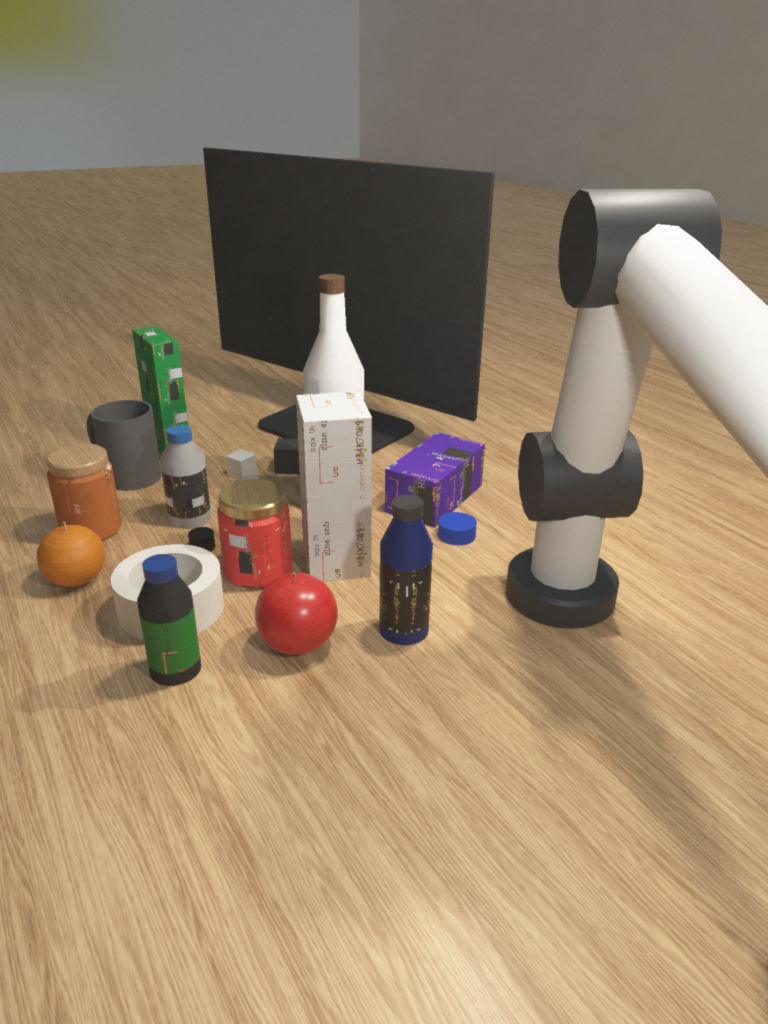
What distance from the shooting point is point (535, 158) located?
413.1 centimetres

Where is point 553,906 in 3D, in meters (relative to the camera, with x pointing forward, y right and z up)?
(0.547, 0.119, -0.277)

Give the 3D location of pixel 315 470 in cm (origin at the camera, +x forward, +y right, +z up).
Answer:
(82.5, -7.3, 4.4)

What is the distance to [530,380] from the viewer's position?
1.500m

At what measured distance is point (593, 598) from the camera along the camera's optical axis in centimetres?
81.2

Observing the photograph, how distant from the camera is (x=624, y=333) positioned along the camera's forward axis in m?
0.653

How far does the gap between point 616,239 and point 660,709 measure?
41.7cm

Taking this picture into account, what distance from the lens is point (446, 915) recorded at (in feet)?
1.773

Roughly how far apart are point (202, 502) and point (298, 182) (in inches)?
19.65

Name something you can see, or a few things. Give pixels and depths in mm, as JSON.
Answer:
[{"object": "cap", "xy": [202, 538], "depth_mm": 936}, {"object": "box", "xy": [335, 484], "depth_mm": 838}]

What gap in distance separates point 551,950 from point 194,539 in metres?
0.596

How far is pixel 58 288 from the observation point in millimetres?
2098

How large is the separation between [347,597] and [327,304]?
0.345m

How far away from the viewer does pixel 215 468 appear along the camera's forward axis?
115.0 cm

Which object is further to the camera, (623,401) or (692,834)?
(623,401)

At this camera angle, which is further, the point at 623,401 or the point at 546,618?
the point at 546,618

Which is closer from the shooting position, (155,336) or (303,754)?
(303,754)

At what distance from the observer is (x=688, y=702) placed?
728mm
